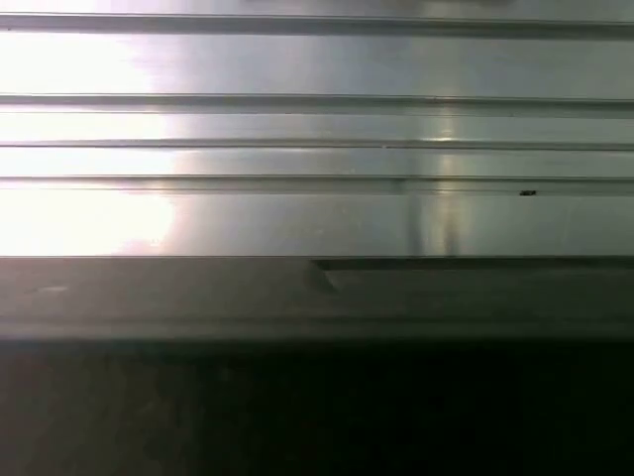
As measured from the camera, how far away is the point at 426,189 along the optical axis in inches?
8.26

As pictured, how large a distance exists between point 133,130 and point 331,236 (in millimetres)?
114

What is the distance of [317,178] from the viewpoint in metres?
0.207

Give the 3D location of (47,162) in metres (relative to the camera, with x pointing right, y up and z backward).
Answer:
(-0.136, 0.041, -0.198)

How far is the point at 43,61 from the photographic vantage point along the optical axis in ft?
0.629

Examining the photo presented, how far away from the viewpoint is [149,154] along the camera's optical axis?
19.9 cm

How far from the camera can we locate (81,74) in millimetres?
193

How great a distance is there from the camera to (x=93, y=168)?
19.8cm

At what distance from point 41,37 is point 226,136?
10.2 centimetres

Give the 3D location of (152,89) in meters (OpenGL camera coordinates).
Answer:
(-0.081, 0.076, -0.194)

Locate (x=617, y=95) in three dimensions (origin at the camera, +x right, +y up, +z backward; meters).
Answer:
(0.156, 0.075, -0.200)

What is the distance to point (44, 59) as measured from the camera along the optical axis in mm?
192

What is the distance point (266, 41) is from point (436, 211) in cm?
12.3

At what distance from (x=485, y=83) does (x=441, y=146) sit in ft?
0.124

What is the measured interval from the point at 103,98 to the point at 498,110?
0.659 ft

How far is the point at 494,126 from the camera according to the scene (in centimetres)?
20.0

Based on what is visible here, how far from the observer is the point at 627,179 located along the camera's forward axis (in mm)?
211
